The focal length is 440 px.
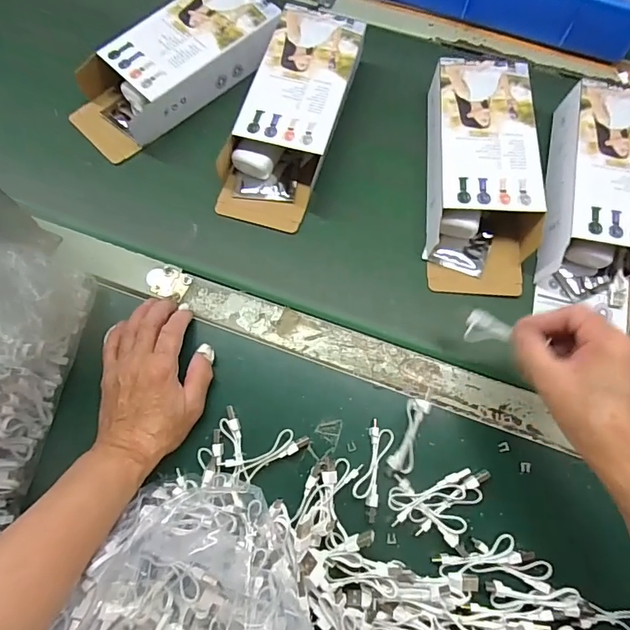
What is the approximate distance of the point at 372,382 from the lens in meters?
0.400

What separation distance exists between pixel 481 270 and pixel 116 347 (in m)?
0.358

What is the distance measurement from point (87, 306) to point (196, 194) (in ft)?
0.568

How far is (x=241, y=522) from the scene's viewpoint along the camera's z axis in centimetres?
34.6

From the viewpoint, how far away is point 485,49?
546mm

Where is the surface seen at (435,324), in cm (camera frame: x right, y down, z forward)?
(11.9, 0.9, 43.0)

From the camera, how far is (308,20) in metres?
0.496

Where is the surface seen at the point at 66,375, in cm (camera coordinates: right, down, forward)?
(-22.5, 5.4, 39.8)

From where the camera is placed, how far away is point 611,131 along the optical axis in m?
0.440

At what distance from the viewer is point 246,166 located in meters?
0.477

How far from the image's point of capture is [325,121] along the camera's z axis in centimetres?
45.4

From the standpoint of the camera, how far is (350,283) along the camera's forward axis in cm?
44.9

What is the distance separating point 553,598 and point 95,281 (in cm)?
47.0

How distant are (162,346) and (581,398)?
322 millimetres

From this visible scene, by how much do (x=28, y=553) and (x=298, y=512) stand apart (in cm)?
18.6

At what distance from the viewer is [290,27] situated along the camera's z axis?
0.491 meters

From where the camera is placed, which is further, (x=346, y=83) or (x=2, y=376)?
(x=346, y=83)

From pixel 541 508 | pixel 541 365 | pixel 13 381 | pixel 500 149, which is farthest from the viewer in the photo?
pixel 500 149

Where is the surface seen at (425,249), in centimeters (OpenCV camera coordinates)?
(11.6, -6.8, 45.8)

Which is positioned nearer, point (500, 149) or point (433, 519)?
point (433, 519)

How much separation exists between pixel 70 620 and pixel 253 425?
0.587ft

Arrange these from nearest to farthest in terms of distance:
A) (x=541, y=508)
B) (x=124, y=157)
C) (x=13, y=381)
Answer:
(x=13, y=381)
(x=541, y=508)
(x=124, y=157)

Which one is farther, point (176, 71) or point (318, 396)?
point (176, 71)
